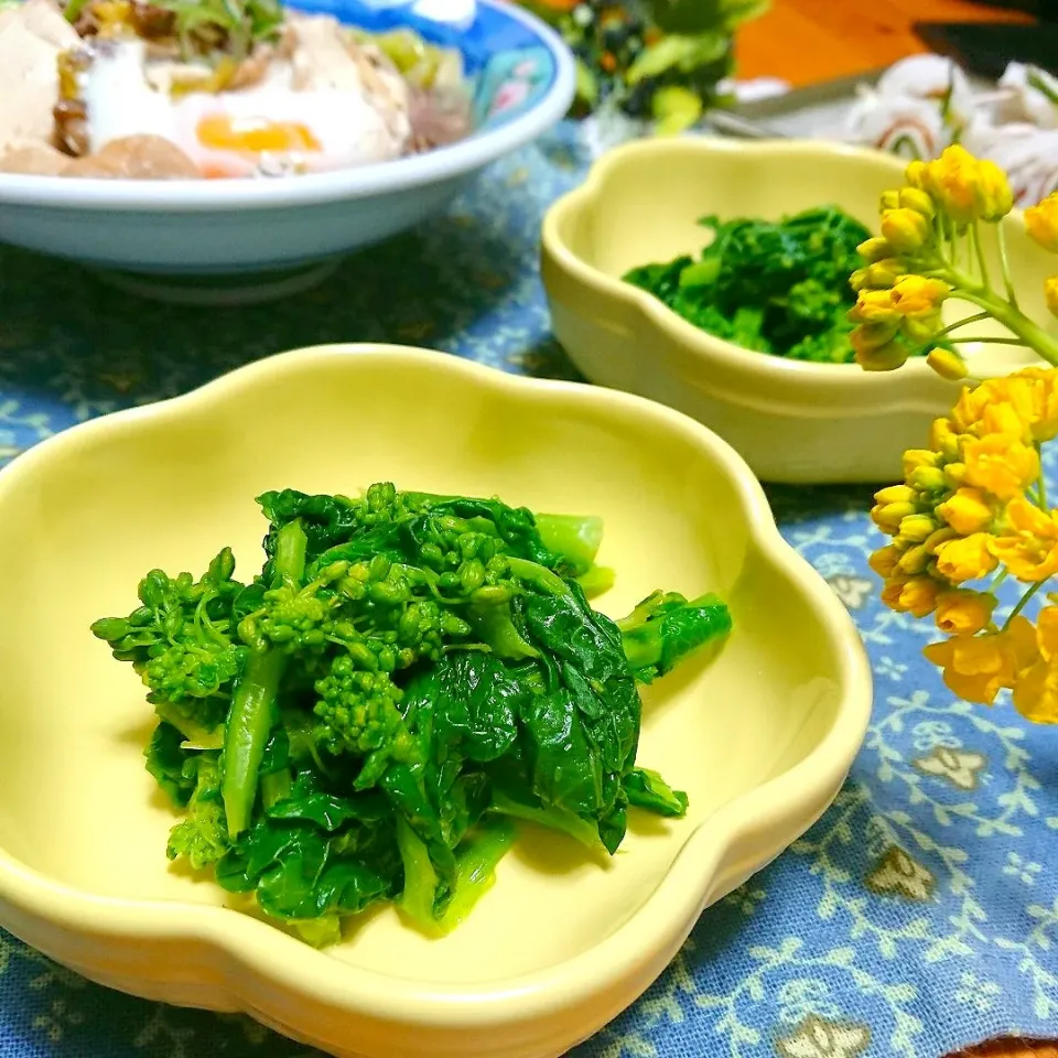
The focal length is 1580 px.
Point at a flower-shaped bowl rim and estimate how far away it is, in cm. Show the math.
Pixel: (721, 351)
Endpoints: (589, 175), (929, 410)
Span in pixels = √((929 − 589)² + (410 − 175)²) = 413 px
Real span ≈ 8.2 cm
Distance from the camera = focal length × real span / span in pixels = 1580 × 8.2 / 413 = 31.4 cm
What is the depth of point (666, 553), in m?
0.299
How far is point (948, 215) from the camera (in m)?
0.237
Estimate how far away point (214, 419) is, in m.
0.294
